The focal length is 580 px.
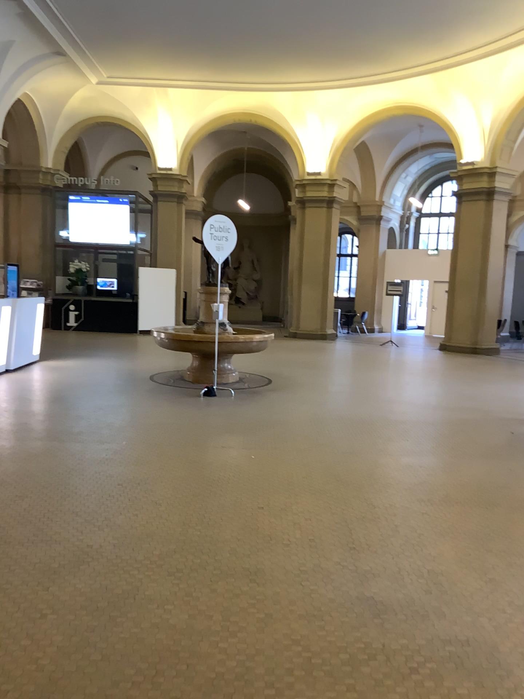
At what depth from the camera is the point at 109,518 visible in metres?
3.67

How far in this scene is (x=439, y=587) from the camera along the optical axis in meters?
3.02

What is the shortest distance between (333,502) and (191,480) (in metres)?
1.09

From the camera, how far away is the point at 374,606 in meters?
2.81

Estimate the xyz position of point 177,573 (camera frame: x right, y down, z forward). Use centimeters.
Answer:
(-44, 121, 303)

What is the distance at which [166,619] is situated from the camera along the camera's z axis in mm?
2617

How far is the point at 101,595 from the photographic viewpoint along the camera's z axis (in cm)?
279

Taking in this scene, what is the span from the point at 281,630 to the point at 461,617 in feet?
2.89

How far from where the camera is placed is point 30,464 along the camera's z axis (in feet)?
15.0

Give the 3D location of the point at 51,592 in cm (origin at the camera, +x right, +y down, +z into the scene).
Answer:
(-101, 121, 280)

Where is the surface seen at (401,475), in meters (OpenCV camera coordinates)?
(1.14, 1.08, 4.70)

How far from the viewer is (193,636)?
2.51 m

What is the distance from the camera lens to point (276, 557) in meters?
3.26

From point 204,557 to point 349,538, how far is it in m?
0.92

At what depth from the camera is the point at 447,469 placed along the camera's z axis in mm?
4863
